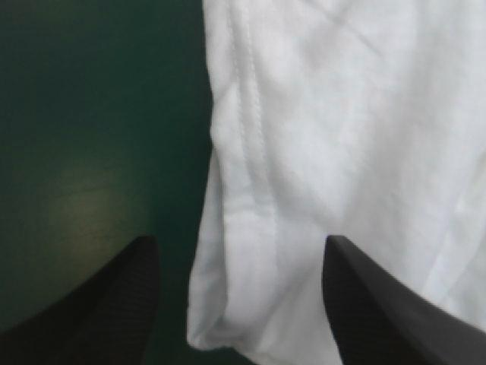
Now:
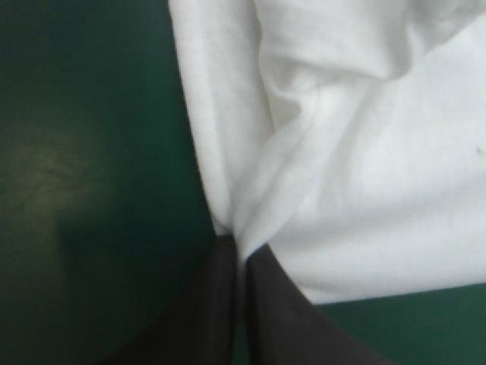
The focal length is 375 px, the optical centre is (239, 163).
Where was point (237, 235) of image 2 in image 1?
moved
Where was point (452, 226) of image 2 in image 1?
out of view
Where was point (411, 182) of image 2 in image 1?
out of view
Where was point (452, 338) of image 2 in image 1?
out of view
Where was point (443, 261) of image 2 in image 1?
out of view
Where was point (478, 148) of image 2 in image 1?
out of view
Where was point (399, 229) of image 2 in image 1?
out of view
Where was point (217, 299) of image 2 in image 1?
on the gripper
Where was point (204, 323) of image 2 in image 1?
on the gripper
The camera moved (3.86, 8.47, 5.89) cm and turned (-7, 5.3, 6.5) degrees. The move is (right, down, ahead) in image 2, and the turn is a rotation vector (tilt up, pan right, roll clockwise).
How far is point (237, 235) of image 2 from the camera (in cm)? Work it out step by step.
Same point in image 1: it moved, so can't triangulate
Depth ≈ 10.9 cm
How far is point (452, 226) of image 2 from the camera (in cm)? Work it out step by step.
Same point in image 1: out of view, so can't triangulate
Depth ≈ 11.8 cm
